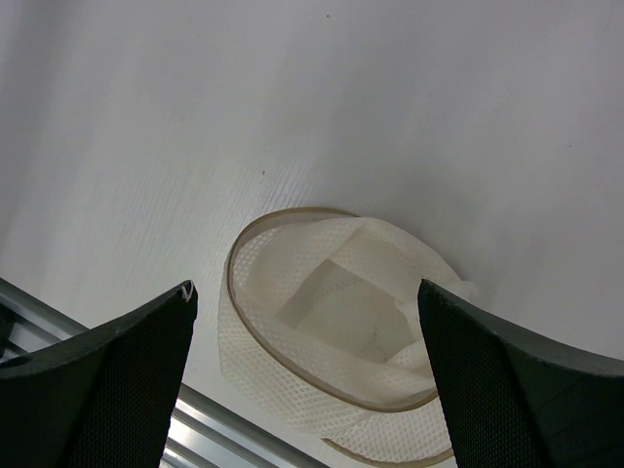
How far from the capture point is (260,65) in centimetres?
32.0

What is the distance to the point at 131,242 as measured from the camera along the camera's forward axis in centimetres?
35.1

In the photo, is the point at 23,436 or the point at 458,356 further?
the point at 458,356

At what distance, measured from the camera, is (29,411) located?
2.40 inches

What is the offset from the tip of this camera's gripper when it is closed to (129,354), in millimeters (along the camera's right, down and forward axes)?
(-43, 9, -56)

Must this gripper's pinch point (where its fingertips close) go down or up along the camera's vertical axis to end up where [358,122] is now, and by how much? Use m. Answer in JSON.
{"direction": "up", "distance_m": 0.111}

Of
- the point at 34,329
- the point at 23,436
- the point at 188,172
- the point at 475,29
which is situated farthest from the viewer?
the point at 34,329

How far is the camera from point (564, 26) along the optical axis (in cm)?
27.6

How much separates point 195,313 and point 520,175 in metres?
0.257

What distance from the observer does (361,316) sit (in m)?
0.312

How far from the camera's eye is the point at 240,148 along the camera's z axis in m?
0.327

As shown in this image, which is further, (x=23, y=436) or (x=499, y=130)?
(x=499, y=130)

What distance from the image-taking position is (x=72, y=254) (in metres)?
0.363

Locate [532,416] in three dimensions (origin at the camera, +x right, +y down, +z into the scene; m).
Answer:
(0.043, 0.035, 0.072)

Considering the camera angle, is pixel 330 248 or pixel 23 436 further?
pixel 330 248

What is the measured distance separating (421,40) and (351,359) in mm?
249

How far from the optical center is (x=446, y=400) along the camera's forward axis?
0.120 m

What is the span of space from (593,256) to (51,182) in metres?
0.472

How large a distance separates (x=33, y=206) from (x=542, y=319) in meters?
0.465

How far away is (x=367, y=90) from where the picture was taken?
30.4 cm

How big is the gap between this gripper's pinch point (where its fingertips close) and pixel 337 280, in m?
0.168

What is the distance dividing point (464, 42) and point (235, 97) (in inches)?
7.41

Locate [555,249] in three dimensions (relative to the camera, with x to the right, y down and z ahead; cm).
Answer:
(18.4, 1.1, 28.4)

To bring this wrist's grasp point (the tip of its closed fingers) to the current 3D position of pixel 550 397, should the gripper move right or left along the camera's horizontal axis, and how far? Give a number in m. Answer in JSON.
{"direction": "right", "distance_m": 0.045}

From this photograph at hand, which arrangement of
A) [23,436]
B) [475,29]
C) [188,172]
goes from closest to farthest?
[23,436] < [475,29] < [188,172]

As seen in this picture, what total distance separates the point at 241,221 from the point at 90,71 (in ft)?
0.668

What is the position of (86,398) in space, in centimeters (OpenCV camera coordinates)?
(-4.5, 3.3, 7.6)
